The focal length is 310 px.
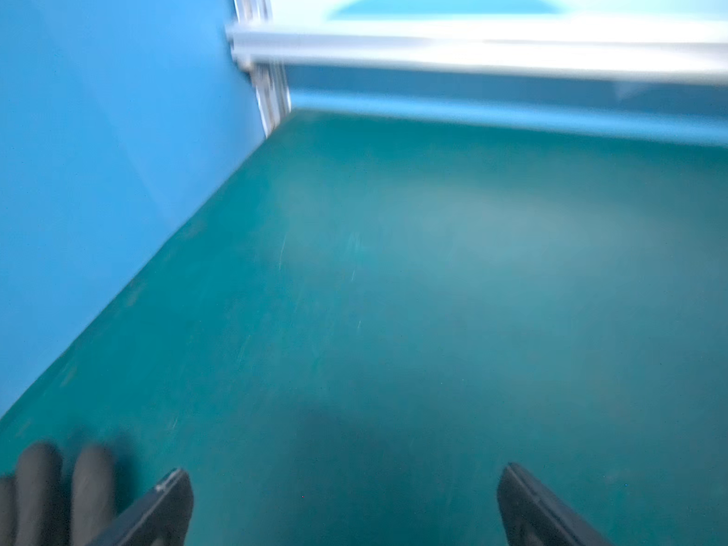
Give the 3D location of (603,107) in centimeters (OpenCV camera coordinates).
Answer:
(24.8, -16.1, 35.1)

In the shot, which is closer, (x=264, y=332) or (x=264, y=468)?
(x=264, y=468)

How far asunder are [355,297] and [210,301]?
10.9 cm

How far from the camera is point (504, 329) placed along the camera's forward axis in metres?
0.21

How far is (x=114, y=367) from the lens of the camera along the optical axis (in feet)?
0.64

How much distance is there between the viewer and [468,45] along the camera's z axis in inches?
12.52

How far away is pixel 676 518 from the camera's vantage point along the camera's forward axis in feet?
0.49

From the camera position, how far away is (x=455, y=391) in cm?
18.5

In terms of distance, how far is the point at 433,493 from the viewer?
0.500 feet

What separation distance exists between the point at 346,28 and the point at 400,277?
0.27 meters

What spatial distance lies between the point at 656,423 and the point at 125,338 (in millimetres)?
330

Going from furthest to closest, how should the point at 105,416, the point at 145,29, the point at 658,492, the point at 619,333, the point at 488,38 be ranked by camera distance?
the point at 488,38, the point at 145,29, the point at 619,333, the point at 105,416, the point at 658,492

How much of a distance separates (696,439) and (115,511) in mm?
301

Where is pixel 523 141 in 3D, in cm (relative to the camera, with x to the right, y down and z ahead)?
(17.1, -13.3, 35.7)

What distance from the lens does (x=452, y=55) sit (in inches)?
12.76

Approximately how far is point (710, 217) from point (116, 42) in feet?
1.63

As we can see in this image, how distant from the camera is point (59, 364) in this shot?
0.20m

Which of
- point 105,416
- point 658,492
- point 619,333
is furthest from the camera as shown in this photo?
point 619,333

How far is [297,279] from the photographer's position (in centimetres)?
24.0

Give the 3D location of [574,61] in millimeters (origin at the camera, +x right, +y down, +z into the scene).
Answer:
(188, -179, 305)

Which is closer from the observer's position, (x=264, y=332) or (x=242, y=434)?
(x=242, y=434)

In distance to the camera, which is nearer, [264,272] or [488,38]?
[264,272]

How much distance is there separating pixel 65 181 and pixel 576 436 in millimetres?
373
